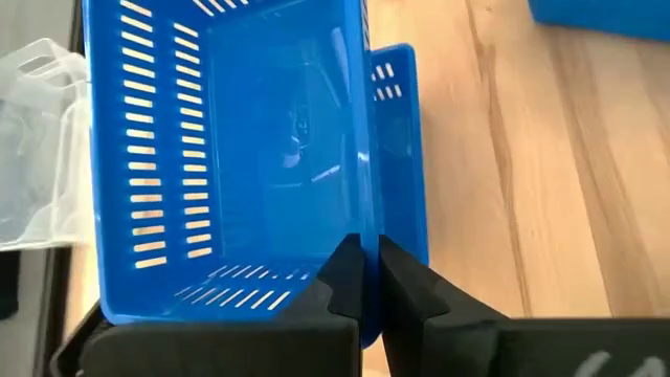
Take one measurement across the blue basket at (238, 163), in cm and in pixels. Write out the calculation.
True span ≈ 16.6 cm
Opposite edges: (94, 164), (420, 146)
Apparent span = sqrt((420 - 94)^2 + (164 - 146)^2) = 326 px
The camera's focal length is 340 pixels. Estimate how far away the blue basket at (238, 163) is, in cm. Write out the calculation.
Depth = focal length * true span / apparent span = 340 * 16.6 / 326 = 17.3 cm
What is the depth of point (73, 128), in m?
0.427
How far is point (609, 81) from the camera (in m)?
0.222
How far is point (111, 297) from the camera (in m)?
0.134
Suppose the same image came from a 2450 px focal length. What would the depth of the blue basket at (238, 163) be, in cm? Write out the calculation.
Depth = focal length * true span / apparent span = 2450 * 16.6 / 326 = 124.8 cm
